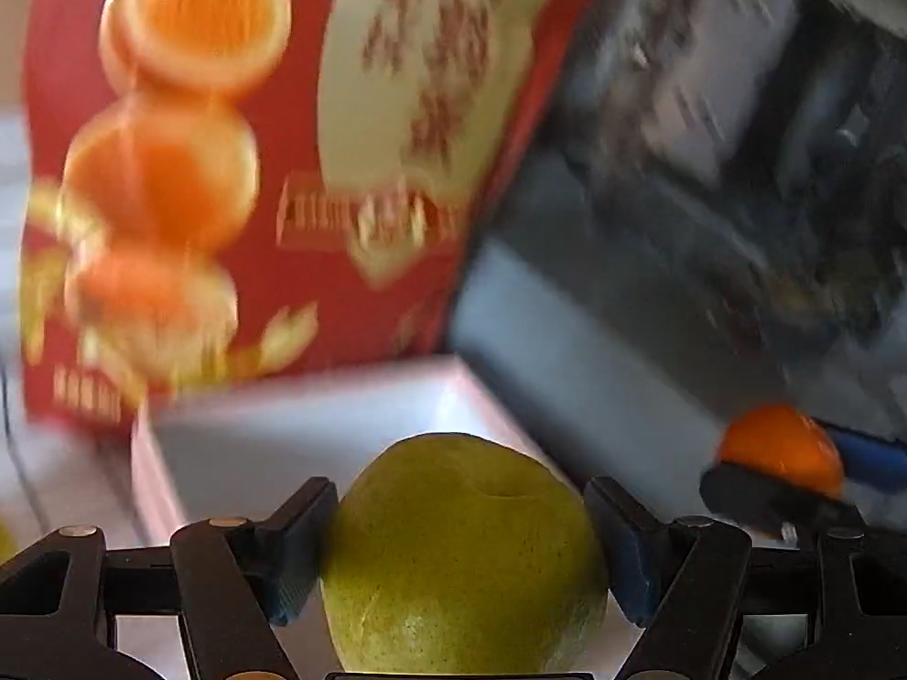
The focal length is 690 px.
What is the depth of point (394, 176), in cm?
32.1
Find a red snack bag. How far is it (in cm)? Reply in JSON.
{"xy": [308, 3], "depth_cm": 25.5}
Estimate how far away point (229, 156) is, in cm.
27.5
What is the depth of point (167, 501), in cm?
26.5
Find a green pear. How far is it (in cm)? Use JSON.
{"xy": [461, 560], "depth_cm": 10.5}
